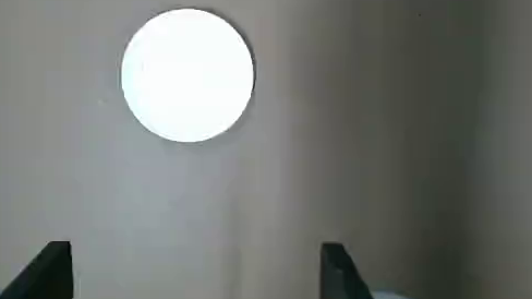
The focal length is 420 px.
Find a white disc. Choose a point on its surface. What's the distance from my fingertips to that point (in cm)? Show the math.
Where the fingertips would meet: pixel (199, 249), depth ≈ 15.6 cm
White disc: pixel (188, 68), depth ≈ 60.5 cm
Forward = object depth - fingertip depth = 60.5 - 15.6 = 44.9 cm
Right of the fingertips ≈ -4.0 cm
Down from the fingertips ≈ -11.3 cm
Straight-line distance = √(forward² + right² + down²) = √(44.9² + (-4.0)² + (-11.3)²) = 46.5 cm
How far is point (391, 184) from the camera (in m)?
0.610
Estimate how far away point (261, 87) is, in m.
0.606
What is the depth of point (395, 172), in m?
0.608
